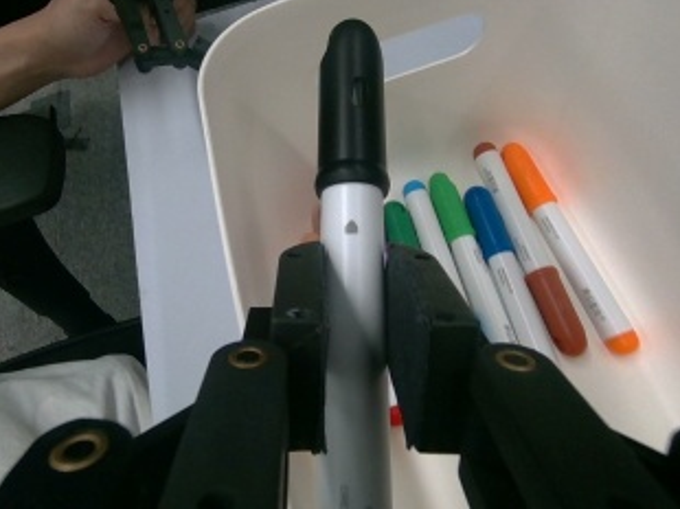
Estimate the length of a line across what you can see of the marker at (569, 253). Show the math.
Actual size ≈ 13.1 cm
Endpoints: (506, 145), (627, 351)
Size in pixels = √((627 - 506)² + (351 - 145)²) = 239 px
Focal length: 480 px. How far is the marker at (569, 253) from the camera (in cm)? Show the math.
Distance = focal length × actual size / size in pixels = 480 × 13.1 / 239 = 26.3 cm
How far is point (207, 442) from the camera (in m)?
0.050
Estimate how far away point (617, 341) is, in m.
0.237
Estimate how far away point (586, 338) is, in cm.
24.2
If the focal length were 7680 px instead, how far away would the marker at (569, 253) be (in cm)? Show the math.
Distance = focal length × actual size / size in pixels = 7680 × 13.1 / 239 = 421.0 cm
